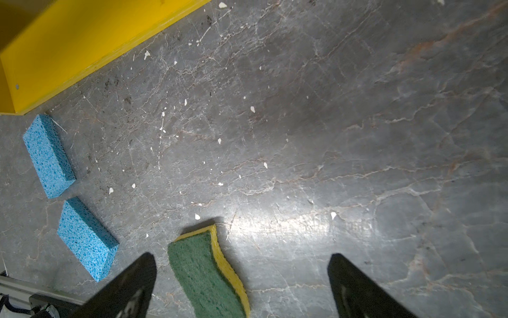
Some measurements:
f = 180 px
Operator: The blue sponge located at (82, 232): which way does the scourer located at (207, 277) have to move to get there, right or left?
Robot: left
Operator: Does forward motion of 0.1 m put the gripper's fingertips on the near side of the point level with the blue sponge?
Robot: Yes.
